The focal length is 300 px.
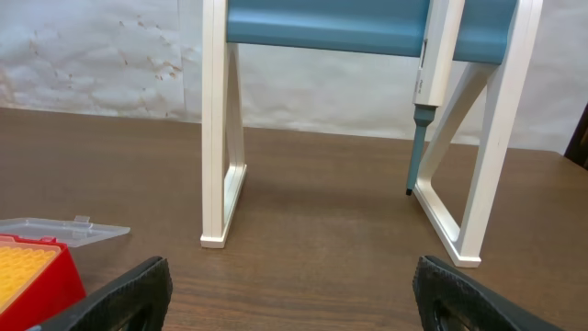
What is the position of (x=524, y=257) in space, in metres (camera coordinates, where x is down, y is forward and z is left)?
(0.106, 0.354, -0.275)

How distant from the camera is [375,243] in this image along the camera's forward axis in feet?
1.18

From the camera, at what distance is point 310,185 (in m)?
0.45

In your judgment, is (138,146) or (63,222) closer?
(63,222)

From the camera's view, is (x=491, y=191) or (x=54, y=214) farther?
(x=54, y=214)

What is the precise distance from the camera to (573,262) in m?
0.35

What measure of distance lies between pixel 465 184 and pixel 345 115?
0.811ft

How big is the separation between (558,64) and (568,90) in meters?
0.06

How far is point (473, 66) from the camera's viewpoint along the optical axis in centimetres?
31.1

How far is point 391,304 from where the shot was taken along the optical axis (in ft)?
0.94

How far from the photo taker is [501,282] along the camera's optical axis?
0.32 meters

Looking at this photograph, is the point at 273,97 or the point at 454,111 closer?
the point at 454,111

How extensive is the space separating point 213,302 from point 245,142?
0.33 metres

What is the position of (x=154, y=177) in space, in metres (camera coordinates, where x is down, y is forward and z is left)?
(0.014, 0.439, 0.201)

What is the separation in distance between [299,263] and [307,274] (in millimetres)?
17

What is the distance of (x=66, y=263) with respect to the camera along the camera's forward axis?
239 mm

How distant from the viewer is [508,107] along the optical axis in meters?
0.28

